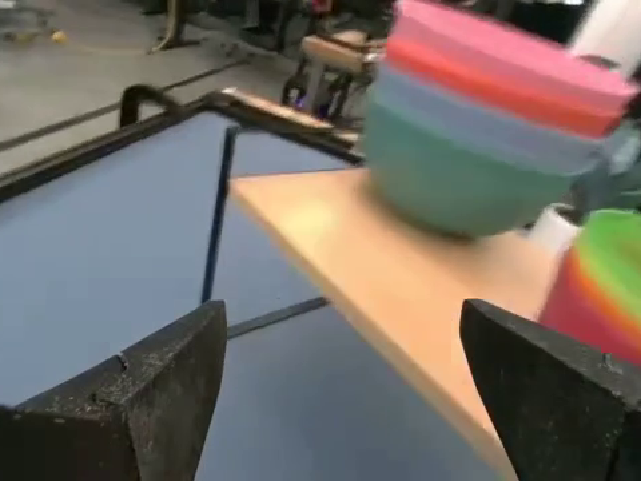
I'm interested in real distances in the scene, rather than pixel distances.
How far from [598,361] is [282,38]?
4.682 metres

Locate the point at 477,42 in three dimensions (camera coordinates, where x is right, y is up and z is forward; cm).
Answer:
(8.1, 10.3, 22.6)

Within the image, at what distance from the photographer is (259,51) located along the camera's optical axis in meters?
4.313

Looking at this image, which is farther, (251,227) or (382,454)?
(251,227)

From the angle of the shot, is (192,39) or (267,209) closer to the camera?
(267,209)

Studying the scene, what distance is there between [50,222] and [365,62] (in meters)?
1.748

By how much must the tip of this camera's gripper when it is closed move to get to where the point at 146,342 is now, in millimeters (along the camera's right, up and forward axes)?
(-38, 1, -31)

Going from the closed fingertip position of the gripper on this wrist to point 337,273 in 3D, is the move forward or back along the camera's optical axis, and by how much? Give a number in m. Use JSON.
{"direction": "forward", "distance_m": 0.117}

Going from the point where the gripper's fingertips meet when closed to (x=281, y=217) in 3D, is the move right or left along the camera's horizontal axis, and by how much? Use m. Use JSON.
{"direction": "left", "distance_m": 0.030}

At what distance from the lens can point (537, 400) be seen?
78mm

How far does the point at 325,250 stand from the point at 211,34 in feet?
15.931

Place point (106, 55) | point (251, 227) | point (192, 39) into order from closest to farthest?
point (251, 227)
point (106, 55)
point (192, 39)

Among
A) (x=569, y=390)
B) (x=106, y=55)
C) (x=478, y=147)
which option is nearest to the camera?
(x=569, y=390)

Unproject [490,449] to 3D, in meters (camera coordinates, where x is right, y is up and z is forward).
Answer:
(0.066, -0.081, 0.168)

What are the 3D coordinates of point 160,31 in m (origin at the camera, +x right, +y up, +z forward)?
(-1.593, 2.084, 4.253)

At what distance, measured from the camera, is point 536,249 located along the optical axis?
331mm

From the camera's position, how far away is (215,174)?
0.597m

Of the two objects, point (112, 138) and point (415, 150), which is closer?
point (415, 150)

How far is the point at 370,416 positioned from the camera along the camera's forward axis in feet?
1.110

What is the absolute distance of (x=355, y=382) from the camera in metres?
0.363

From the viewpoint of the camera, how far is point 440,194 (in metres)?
0.261

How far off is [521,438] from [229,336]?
30.2cm

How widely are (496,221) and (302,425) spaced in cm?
19.5

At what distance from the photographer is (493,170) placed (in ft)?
0.780

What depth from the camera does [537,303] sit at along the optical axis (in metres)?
0.262

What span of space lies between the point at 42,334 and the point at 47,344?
0.033 ft

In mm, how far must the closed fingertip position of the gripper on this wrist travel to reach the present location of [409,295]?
127
